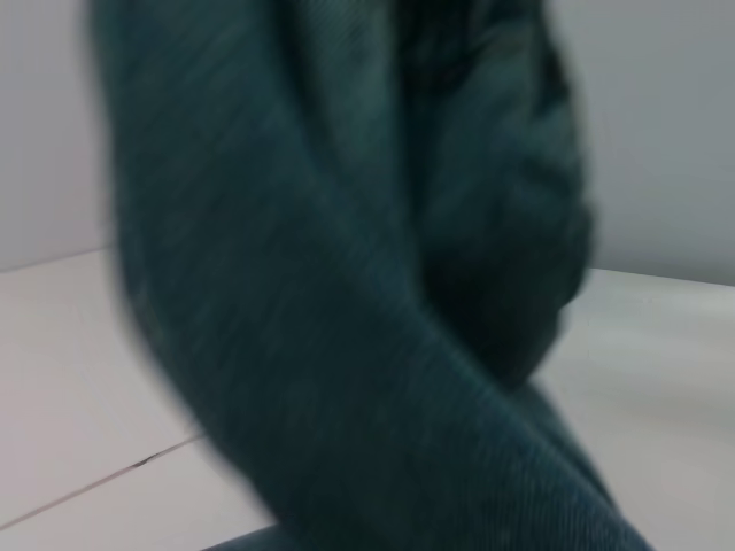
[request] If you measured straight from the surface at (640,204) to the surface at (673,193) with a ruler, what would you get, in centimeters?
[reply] about 3.1 cm
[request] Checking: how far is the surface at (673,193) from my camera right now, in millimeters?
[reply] about 635 mm
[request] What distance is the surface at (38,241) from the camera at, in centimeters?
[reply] about 88.5 cm
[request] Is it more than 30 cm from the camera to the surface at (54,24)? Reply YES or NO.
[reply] YES
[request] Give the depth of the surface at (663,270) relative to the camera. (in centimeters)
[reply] about 65.6 cm
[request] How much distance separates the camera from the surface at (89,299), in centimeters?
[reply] about 71.4 cm
